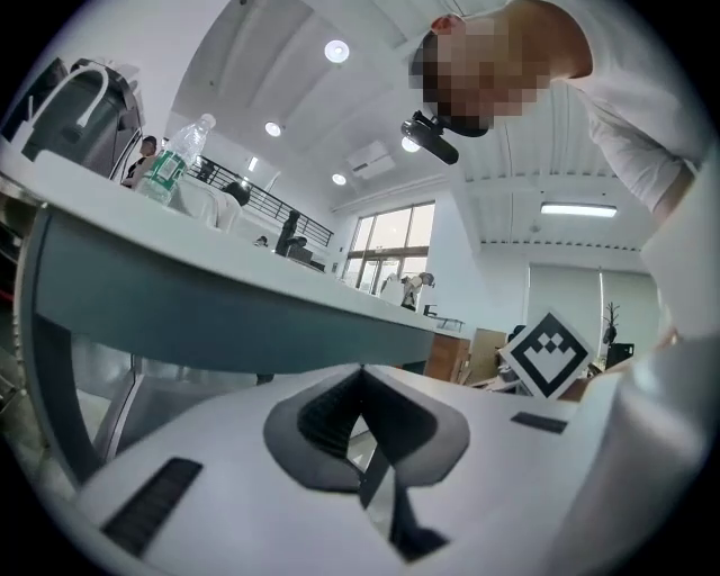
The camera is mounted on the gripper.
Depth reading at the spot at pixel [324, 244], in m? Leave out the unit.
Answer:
7.25
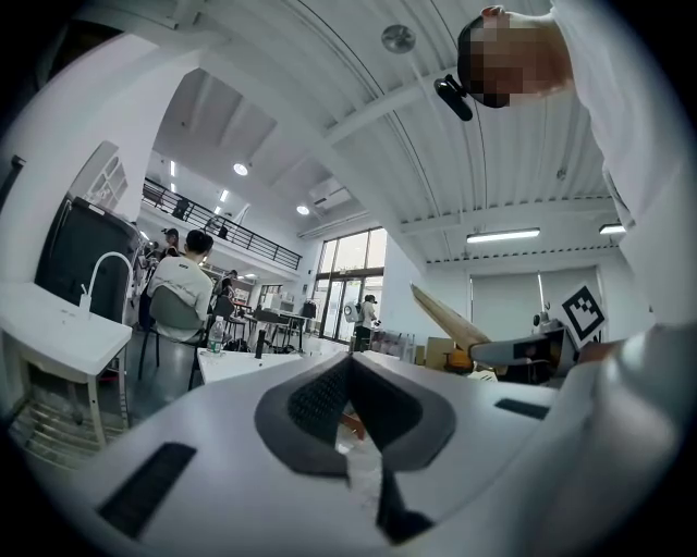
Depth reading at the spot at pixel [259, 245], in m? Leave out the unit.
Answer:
6.52
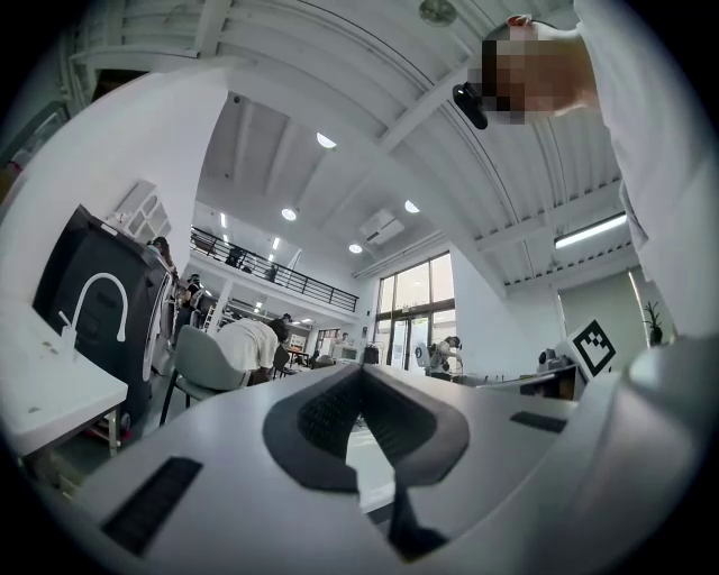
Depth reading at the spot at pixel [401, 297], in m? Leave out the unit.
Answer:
6.37
